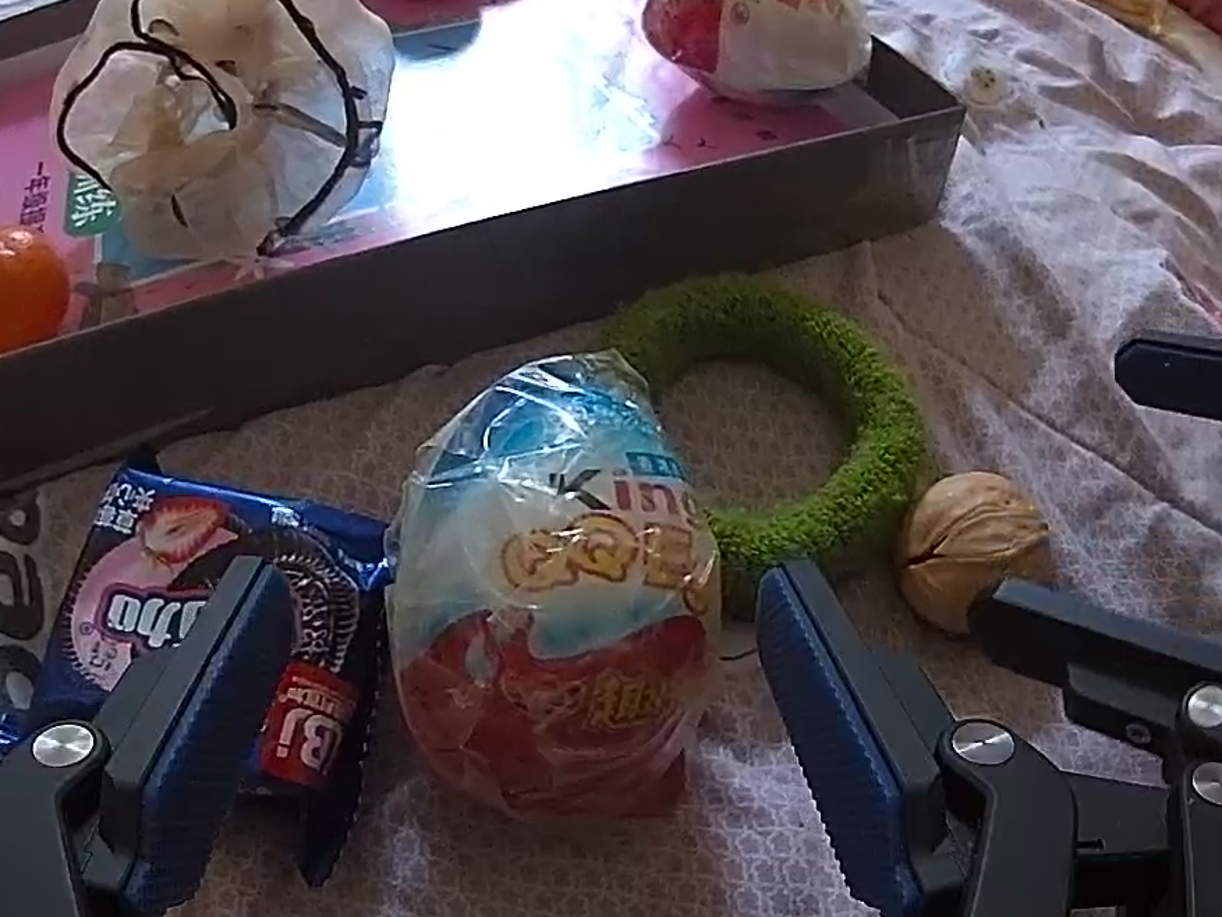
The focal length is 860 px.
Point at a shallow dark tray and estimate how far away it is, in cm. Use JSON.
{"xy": [907, 135], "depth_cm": 21.0}
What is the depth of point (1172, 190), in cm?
26.1
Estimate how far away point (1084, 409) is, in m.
0.185
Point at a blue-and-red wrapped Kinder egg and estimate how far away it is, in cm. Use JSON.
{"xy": [553, 588], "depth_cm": 11.2}
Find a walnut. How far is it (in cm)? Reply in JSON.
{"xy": [971, 548], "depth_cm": 14.3}
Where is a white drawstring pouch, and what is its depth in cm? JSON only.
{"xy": [225, 87], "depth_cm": 19.7}
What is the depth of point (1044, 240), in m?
0.233
